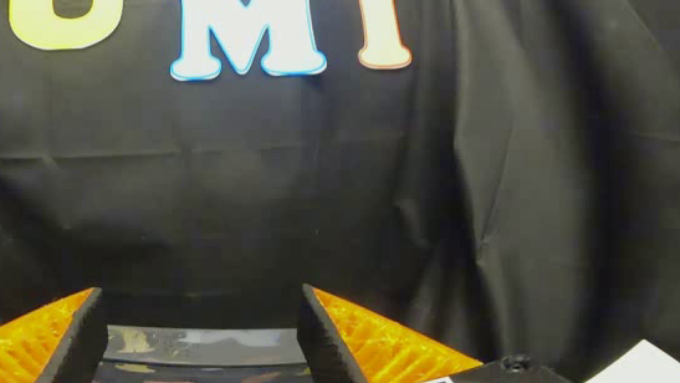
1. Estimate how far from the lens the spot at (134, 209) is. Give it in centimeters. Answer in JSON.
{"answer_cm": 84.4}
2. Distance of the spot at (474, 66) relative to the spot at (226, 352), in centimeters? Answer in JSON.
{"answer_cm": 91.2}
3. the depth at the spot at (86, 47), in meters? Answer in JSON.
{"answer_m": 0.729}
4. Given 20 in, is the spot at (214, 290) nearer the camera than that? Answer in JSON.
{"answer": false}
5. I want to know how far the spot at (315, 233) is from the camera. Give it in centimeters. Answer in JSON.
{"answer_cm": 103.7}
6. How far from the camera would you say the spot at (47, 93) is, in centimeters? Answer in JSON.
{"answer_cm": 70.9}
